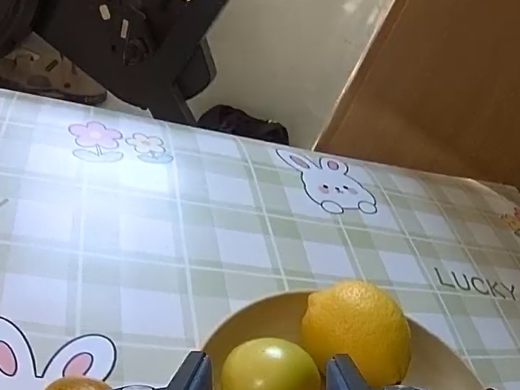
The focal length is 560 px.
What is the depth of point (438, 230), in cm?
48.0
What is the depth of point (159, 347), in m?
0.284
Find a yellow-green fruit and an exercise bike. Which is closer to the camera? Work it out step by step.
Yellow-green fruit: at (352, 317), depth ≈ 27.5 cm
Exercise bike: at (135, 37), depth ≈ 97.4 cm
Compare the depths: 27.5 < 97.4
Answer: yellow-green fruit
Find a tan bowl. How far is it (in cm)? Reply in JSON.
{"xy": [439, 371], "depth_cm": 32.0}
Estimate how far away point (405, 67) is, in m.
0.598
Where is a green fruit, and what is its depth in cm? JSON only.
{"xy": [270, 384], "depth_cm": 24.2}
